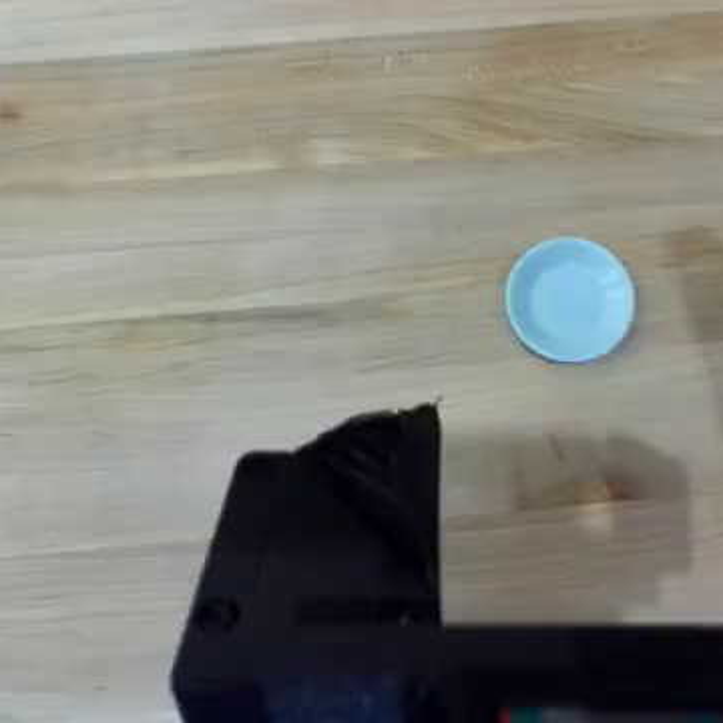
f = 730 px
How wide is the light blue plate where the fingers would close on it? I need it in inches. A rough figure will do. 3 inches
what depth is the light blue plate at
I need it in inches. A rough figure will do. 18 inches
